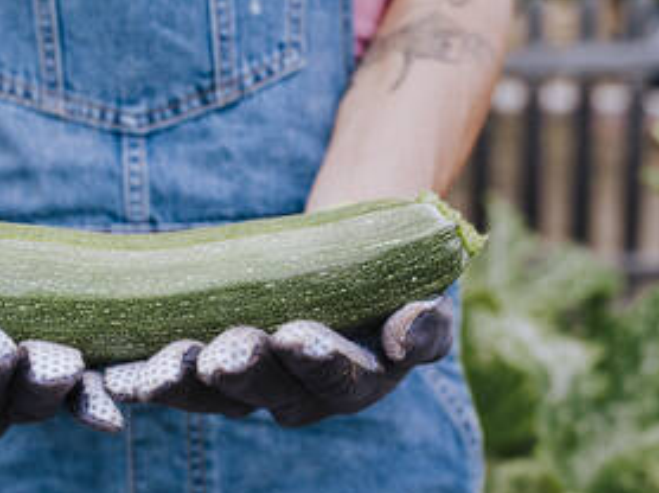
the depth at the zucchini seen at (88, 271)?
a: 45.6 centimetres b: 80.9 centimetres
b
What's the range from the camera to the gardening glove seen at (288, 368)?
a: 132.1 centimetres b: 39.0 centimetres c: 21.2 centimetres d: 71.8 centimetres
d
